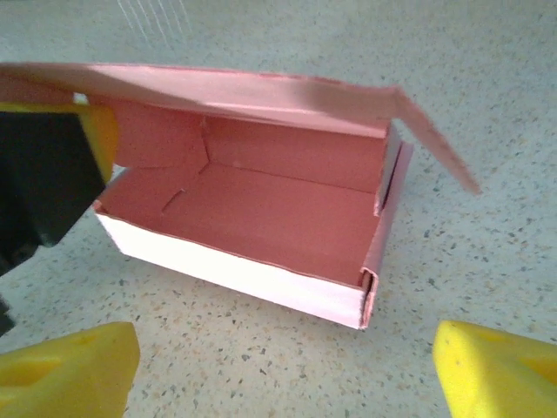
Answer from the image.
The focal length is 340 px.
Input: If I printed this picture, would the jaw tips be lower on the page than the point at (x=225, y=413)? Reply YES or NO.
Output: NO
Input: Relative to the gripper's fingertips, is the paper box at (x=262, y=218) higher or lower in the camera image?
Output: higher
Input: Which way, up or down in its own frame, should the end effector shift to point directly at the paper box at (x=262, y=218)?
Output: down
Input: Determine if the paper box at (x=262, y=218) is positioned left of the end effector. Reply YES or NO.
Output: YES
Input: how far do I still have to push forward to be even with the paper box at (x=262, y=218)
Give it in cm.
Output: 13
